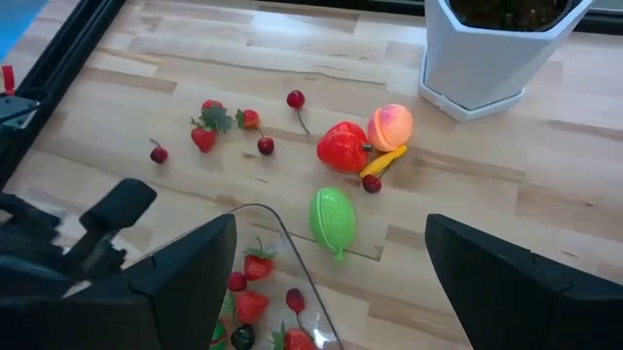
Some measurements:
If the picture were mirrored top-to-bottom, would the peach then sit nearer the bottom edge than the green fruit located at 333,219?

yes

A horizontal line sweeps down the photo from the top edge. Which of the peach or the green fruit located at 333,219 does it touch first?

the peach

